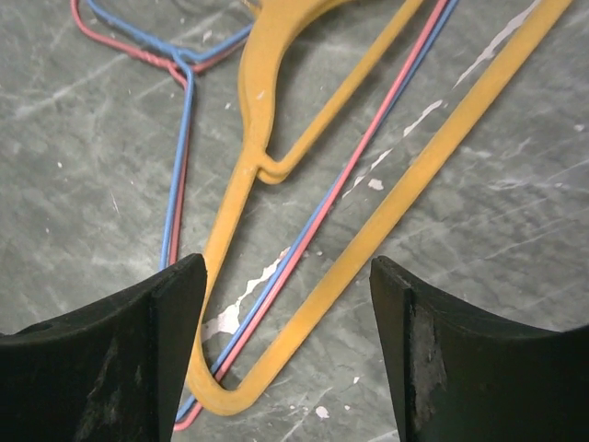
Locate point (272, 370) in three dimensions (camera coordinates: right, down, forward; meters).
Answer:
(-0.017, 0.090, 0.212)

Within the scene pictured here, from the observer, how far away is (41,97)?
0.798 feet

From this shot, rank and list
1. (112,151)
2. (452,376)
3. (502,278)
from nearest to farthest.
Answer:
(452,376)
(502,278)
(112,151)

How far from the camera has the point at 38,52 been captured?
0.802 ft

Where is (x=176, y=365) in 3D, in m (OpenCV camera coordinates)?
(-0.042, 0.049, 0.121)

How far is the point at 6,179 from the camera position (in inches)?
9.61

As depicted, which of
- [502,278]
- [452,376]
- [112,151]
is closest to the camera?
[452,376]

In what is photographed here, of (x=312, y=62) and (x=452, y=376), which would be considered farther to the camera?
(x=312, y=62)

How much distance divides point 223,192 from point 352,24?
5.21 inches

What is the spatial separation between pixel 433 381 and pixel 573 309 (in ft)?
0.57

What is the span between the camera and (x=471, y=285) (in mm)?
212

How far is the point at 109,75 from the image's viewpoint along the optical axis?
0.783ft

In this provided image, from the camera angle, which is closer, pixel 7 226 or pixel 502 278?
pixel 502 278

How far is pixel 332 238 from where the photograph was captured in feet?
0.72

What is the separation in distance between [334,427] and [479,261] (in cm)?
13.2

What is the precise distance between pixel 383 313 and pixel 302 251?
0.09 meters

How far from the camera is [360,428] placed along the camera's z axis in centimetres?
21.6

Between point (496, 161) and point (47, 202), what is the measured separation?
28.9 centimetres

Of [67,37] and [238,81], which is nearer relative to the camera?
[238,81]

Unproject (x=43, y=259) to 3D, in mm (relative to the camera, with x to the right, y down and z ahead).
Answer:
(-173, 27, 240)

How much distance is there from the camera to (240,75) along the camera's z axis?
8.30 inches

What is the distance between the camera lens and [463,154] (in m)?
0.21
